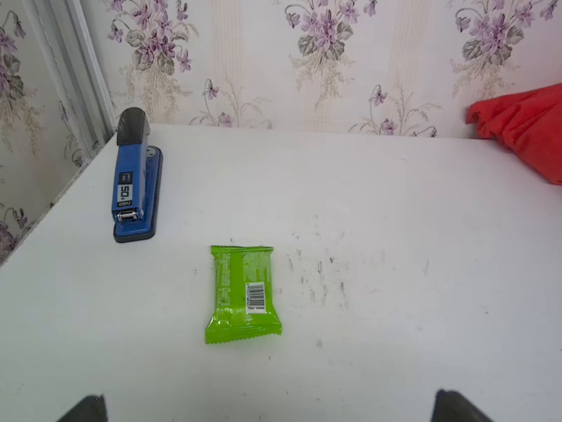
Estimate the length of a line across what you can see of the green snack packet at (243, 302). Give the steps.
Real span ~ 7.4 cm
Edges: (243, 247), (243, 338)
Span in the image = 338 - 247 = 91 px
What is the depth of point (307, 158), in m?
0.418
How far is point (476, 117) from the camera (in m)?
0.453
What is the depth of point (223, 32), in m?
0.444
